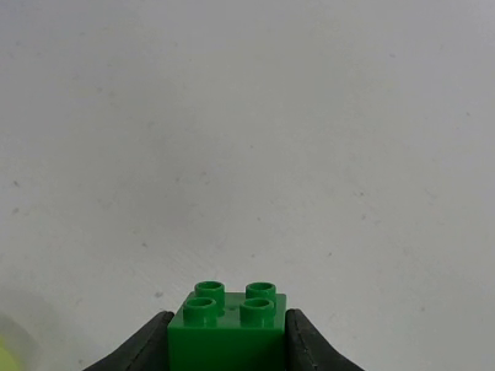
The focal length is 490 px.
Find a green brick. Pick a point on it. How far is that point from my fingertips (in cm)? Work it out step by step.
Where the fingertips would meet: pixel (231, 321), depth ≈ 14.9 cm
Green brick: pixel (225, 334), depth ≈ 12.6 cm
Forward = object depth − fingertip depth = 12.6 − 14.9 = -2.3 cm
Right of the fingertips ≈ -0.1 cm
Down from the fingertips ≈ 0.0 cm
Total distance = √(forward² + right² + down²) = √((-2.3)² + (-0.1)² + 0.0²) = 2.3 cm
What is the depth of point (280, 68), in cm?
38.7
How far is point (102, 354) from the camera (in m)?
0.301
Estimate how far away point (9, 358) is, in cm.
26.0
